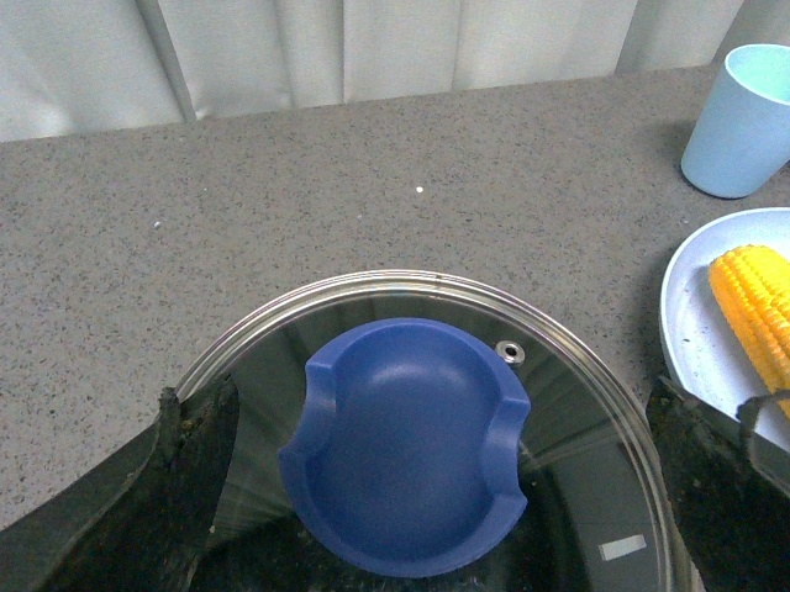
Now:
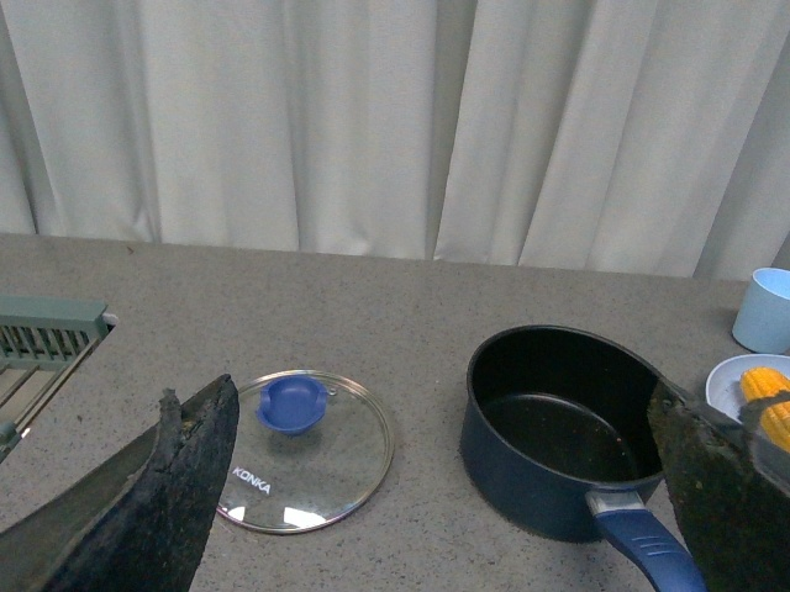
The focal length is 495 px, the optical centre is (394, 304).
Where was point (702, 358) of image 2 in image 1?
[642, 226]
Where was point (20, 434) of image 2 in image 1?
out of view
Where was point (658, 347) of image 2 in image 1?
[574, 219]
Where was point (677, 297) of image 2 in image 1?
[595, 116]
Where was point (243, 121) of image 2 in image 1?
out of view
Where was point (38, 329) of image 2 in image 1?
out of view
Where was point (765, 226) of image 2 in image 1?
out of view
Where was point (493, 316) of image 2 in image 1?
[296, 216]
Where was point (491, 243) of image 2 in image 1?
[288, 71]
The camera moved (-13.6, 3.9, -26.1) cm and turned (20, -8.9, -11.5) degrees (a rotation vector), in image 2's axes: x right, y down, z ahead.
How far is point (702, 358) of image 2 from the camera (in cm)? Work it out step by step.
Same point in image 1: (642, 226)
Lens distortion: small
Corrected for the turn = (642, 226) rotated by (-20, 8.9, 11.5) degrees = (749, 468)
Parallax in y = 468 - 358 = 110 px
Pixels from centre = 468 - 304 = 164 px
Depth = (focal length · move down - pixels from centre · move ahead) / parallax = (495 · 3.9 - 164 · (-26.1)) / 110 = (1930.5 - (-4280.4)) / 110 = 6210.9 / 110 = 56.5 cm
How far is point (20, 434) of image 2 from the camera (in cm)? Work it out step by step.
Same point in image 1: out of view, so can't triangulate
Depth ≈ 44.0 cm
